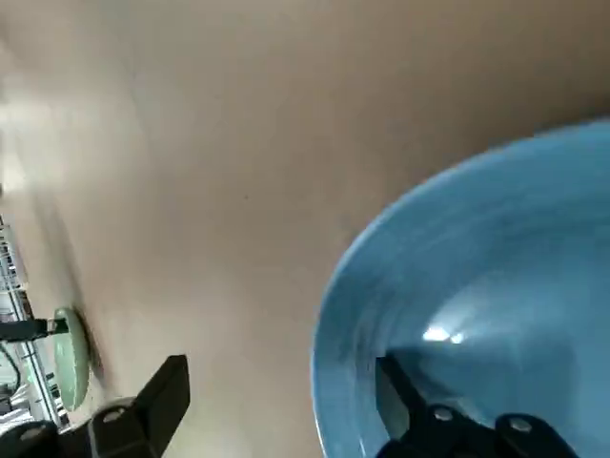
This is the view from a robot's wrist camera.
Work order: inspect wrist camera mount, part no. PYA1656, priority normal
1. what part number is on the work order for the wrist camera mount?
The part number is PYA1656.
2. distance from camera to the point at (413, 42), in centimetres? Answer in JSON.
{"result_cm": 10.9}
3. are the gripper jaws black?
Yes, the gripper jaws are black.
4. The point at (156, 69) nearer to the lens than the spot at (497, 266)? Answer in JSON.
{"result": false}
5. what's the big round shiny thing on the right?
A blue bowl or dish.
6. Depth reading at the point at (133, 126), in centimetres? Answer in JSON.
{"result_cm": 27.7}
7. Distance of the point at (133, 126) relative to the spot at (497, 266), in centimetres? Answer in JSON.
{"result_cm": 26.8}
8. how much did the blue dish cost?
The photo doesn't show a price, so I can't tell.
